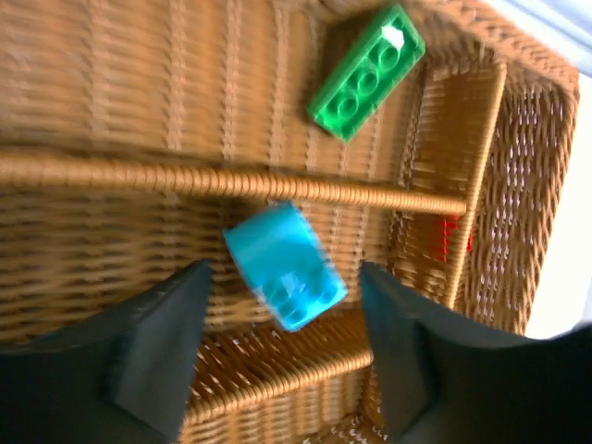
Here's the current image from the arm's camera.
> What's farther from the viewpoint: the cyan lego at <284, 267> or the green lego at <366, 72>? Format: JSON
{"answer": "green lego"}
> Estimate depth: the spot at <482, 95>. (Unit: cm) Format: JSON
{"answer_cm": 20.7}
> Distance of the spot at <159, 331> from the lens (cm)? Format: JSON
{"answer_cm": 9.6}
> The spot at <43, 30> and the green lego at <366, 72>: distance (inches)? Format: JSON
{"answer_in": 5.3}
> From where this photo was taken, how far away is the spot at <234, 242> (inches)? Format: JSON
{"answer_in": 6.0}
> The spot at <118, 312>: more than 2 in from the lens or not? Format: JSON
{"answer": true}
